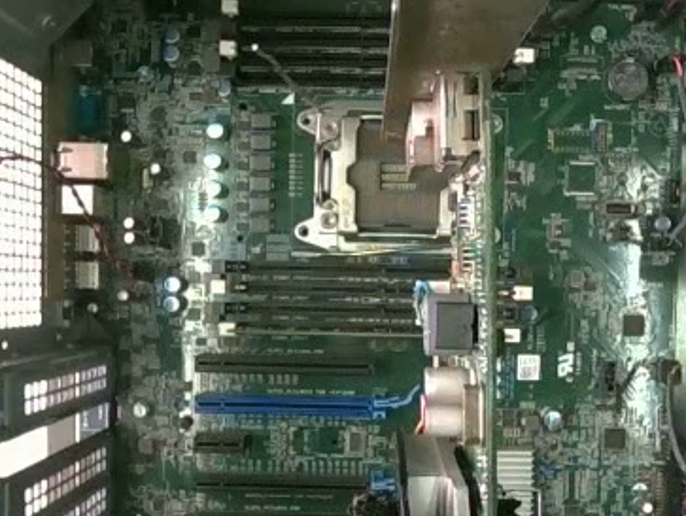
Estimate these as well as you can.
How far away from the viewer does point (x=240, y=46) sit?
It's roughly 15.0 inches from the lens.
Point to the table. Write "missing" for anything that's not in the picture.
missing
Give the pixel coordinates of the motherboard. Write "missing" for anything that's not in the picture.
(x=577, y=154)
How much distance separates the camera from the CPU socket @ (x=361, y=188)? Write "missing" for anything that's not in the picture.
I'd estimate 14.9 inches.
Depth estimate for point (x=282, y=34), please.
Looks like 15.1 inches.
